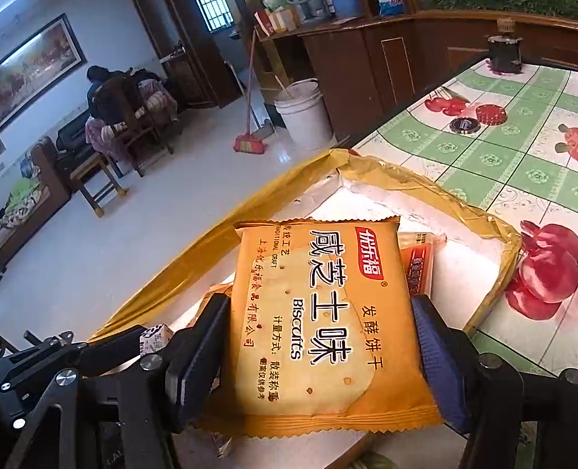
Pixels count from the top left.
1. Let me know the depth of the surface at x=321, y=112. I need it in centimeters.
I'd estimate 180.2 centimeters.
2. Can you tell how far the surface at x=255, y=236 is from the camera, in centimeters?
About 13.2 centimeters.
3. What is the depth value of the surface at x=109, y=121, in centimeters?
Its depth is about 254.6 centimeters.
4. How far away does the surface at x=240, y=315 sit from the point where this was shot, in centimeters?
10.7 centimeters.
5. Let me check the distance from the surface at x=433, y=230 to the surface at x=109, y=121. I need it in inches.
It's about 123.9 inches.
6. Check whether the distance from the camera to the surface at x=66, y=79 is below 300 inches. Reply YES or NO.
YES
